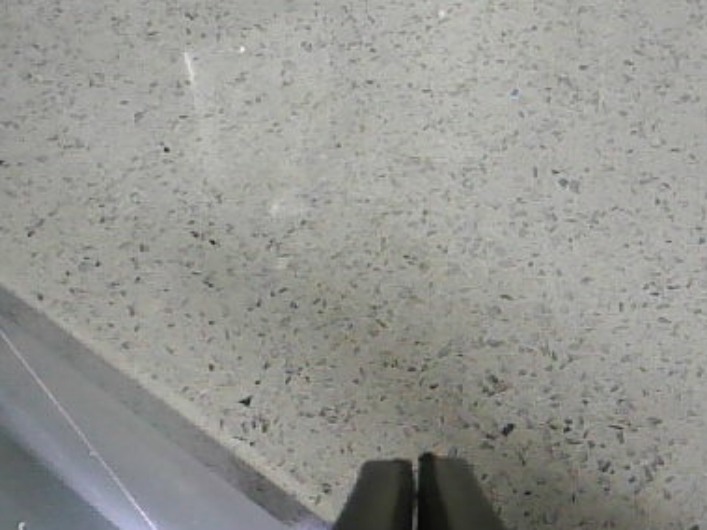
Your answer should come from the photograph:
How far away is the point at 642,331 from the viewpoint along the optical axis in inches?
9.30

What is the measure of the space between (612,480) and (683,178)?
0.10 meters

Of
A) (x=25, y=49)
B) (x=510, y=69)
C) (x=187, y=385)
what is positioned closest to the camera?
(x=187, y=385)

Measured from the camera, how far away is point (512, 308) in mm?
244

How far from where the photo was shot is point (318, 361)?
0.791ft

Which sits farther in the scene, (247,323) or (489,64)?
(489,64)

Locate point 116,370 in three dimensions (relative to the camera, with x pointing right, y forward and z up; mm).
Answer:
(-63, 250, -28)

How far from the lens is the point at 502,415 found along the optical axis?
227 millimetres

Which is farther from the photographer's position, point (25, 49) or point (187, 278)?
point (25, 49)

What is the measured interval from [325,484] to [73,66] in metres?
0.17

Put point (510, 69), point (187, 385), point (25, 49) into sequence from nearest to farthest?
point (187, 385) → point (510, 69) → point (25, 49)

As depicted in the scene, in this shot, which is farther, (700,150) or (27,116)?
(27,116)

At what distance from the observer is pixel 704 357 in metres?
0.23

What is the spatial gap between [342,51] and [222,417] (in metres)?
0.13

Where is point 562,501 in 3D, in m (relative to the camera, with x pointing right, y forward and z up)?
(0.049, 0.213, -0.056)

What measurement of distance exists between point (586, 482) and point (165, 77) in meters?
0.18

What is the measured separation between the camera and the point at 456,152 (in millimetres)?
278

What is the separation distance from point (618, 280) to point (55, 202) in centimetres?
16.5

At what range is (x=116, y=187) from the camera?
0.28 meters

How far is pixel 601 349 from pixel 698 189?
2.48 inches

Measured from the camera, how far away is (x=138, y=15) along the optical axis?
1.058 ft

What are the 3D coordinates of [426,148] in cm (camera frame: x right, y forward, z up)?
(2.2, 28.0, 3.5)

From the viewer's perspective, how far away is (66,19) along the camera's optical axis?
0.32 metres
